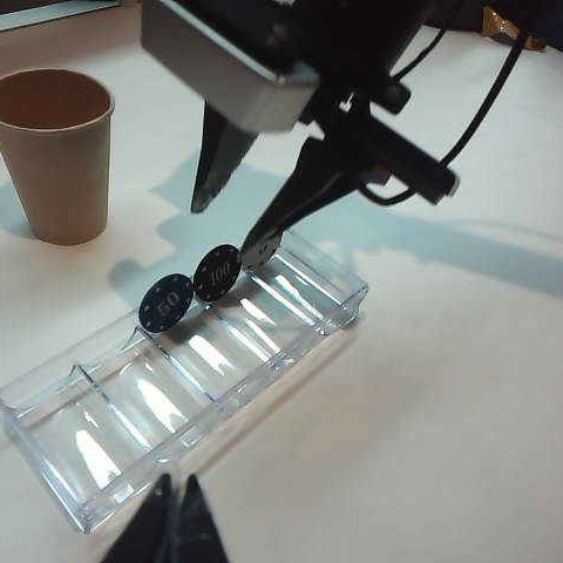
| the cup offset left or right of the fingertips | Left by 9.0 cm |
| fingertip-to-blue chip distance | 20.8 cm |
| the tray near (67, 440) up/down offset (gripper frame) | Down by 11.5 cm |
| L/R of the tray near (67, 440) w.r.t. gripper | Left |
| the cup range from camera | 29.5 cm |
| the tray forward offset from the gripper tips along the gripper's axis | 12.6 cm |
